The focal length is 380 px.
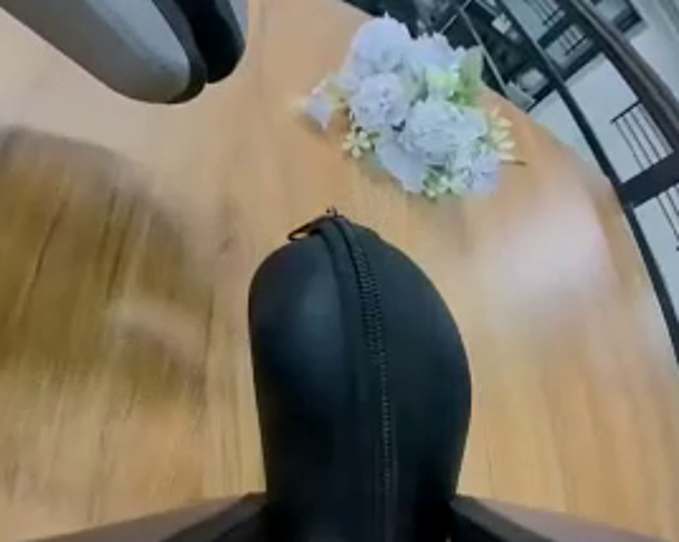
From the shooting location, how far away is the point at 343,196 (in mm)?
265

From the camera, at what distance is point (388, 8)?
53.26 inches

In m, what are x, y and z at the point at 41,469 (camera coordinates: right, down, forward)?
(-0.119, 0.075, 0.118)

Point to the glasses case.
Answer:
[355,388]

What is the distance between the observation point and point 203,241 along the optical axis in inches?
7.81

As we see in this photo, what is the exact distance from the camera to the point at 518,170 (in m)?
0.447

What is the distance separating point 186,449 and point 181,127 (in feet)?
0.605

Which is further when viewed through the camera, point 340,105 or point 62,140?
point 340,105

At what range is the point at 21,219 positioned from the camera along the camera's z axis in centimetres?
15.5

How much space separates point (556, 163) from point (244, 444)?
607 mm

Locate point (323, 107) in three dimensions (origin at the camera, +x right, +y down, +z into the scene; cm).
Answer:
(-1.3, -12.2, 27.5)

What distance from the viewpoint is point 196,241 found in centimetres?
19.6

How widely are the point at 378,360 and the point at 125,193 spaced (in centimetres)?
17.0

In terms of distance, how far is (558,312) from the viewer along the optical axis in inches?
13.75

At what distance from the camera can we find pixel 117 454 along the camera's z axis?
0.442 ft

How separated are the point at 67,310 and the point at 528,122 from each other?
2.137ft

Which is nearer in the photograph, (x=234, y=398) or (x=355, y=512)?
(x=355, y=512)

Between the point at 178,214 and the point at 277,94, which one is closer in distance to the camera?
the point at 178,214
